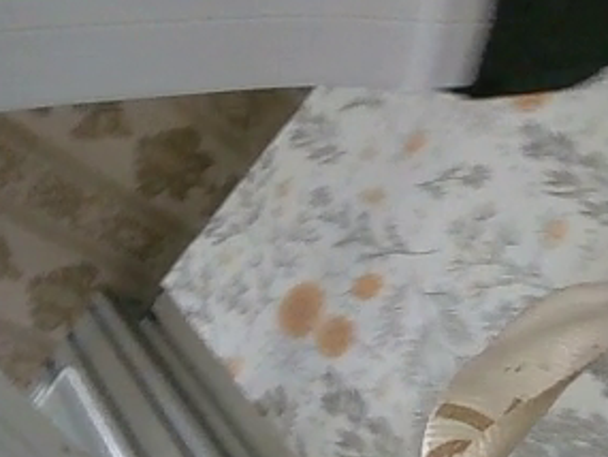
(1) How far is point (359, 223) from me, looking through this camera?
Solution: It's about 57.7 centimeters away.
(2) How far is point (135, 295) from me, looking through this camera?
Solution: It's about 72.1 centimeters away.
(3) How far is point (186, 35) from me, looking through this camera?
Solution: It's about 21.4 centimeters away.
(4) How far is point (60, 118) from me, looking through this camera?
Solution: It's about 65.6 centimeters away.
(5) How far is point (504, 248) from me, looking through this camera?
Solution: It's about 49.0 centimeters away.
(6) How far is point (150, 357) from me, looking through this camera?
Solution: It's about 65.8 centimeters away.
